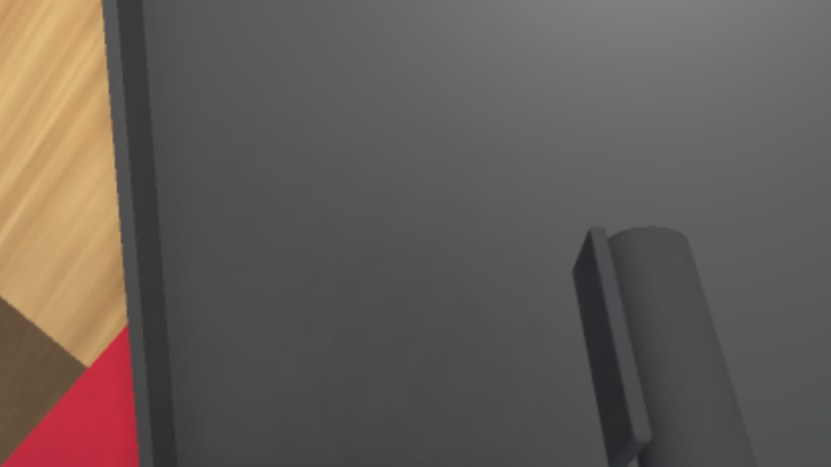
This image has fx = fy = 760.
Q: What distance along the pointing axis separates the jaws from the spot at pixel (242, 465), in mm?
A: The remaining forward travel before the fingers are even with the spot at pixel (242, 465) is 18 mm.
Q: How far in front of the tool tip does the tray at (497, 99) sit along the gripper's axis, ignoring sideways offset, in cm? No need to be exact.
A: For the fingertips to be even with the tray at (497, 99), the arm must advance 9 cm.
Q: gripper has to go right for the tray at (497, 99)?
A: yes
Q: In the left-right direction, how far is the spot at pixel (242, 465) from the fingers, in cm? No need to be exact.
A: Seen from the wrist camera, the spot at pixel (242, 465) is offset from the fingertips by 3 cm to the left.
